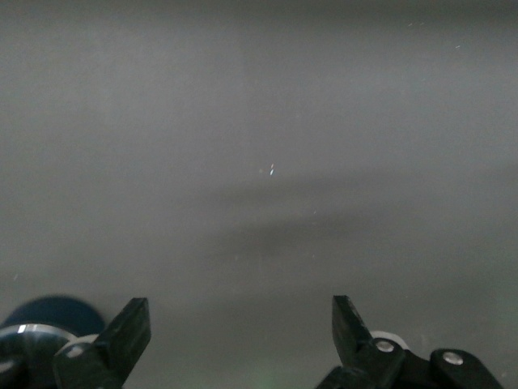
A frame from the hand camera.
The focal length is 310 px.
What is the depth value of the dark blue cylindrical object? Maybe 0.493 m.
